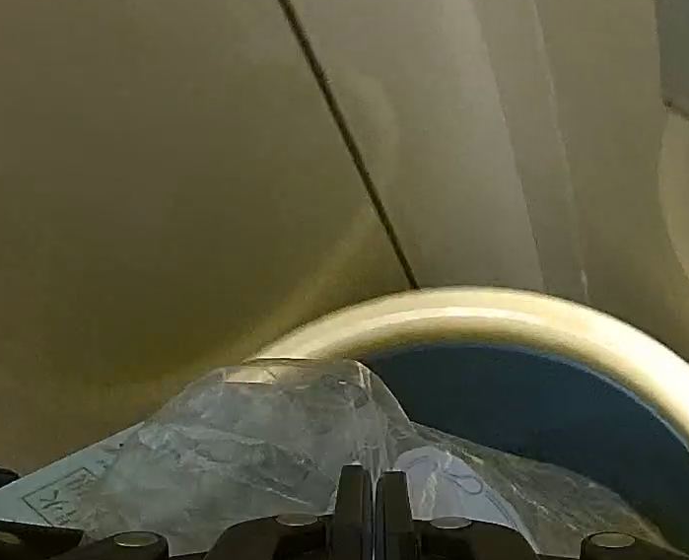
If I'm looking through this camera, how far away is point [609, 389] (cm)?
That's 29.5cm.
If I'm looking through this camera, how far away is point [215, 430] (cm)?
That's 17.1cm.
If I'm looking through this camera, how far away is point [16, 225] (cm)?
That's 25.5cm.
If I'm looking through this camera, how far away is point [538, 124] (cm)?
That's 30.5cm.
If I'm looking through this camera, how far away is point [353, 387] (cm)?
That's 17.6cm.
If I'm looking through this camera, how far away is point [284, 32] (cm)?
That's 25.9cm.
